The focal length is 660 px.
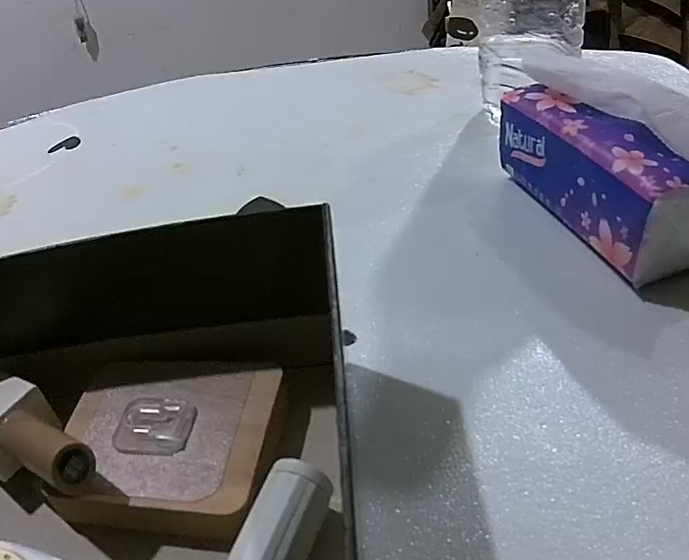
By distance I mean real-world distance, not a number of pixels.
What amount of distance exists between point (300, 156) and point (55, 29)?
86.5 cm

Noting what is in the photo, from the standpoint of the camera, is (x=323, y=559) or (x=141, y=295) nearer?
(x=323, y=559)

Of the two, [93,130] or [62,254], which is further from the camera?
[93,130]

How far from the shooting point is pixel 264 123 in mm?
449

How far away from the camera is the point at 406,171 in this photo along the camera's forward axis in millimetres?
372

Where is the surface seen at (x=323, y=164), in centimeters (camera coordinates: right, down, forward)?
(-1.2, -6.8, 38.6)

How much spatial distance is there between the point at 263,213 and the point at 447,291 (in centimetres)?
10.1

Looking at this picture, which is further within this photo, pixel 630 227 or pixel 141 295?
pixel 630 227

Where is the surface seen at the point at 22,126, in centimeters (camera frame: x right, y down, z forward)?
(-28.8, -15.2, 54.1)

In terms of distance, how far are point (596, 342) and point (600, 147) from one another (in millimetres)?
87

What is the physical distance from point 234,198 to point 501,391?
0.653ft

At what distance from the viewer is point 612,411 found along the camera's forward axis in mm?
217

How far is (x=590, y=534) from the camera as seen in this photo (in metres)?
0.179

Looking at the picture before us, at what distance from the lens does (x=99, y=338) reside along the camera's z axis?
9.23 inches

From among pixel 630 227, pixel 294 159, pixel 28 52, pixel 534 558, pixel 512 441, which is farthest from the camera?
pixel 28 52

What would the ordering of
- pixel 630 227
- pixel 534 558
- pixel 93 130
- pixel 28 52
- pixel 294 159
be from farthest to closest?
pixel 28 52 > pixel 93 130 > pixel 294 159 > pixel 630 227 > pixel 534 558

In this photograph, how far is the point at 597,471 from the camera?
197mm

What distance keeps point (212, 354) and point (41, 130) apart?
1.275 ft

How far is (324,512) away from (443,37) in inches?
40.74

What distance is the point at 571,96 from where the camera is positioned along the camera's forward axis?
0.302 metres

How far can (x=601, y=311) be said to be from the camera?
26.1 cm

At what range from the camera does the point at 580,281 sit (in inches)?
10.98

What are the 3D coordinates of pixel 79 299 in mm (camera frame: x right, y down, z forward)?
(-95, 4, 225)
